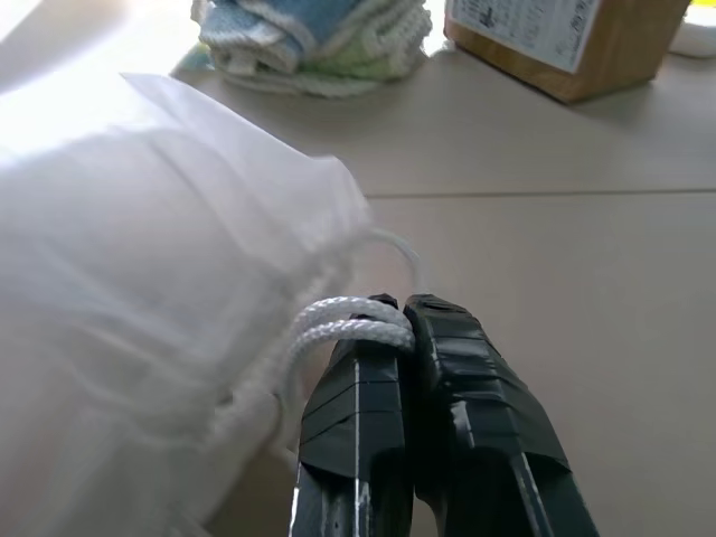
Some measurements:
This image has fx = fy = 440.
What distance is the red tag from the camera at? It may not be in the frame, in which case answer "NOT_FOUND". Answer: NOT_FOUND
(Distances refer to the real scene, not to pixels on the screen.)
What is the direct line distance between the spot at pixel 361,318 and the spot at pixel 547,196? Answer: 15.1 centimetres
